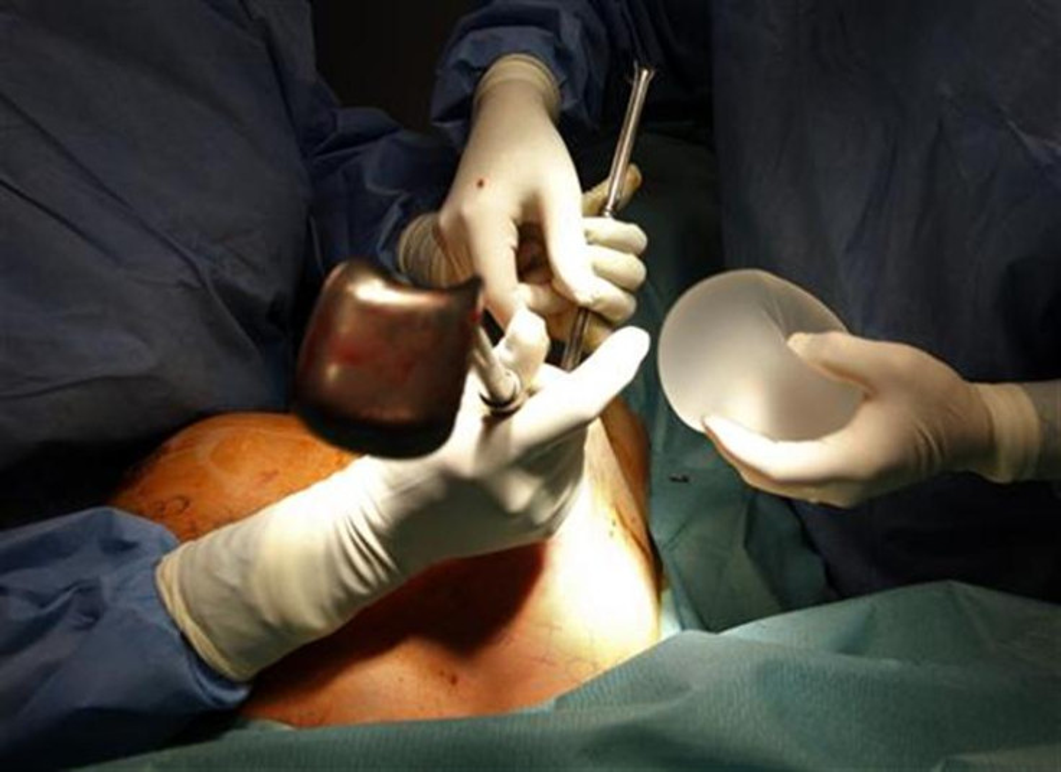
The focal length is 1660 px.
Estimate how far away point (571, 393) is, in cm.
73.1
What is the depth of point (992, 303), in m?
0.79
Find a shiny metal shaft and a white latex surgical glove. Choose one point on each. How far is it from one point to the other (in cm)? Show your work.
Shiny metal shaft: pixel (611, 196), depth ≈ 88.8 cm
White latex surgical glove: pixel (389, 518), depth ≈ 74.0 cm
Gap in the image plane ≈ 19.2 cm
Depth gap = 88.8 - 74.0 = 14.8 cm
Distance = sqrt(gap in the image plane^2 + depth gap^2) = sqrt(19.2^2 + 14.8^2) = 24.2 cm
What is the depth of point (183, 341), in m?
0.87
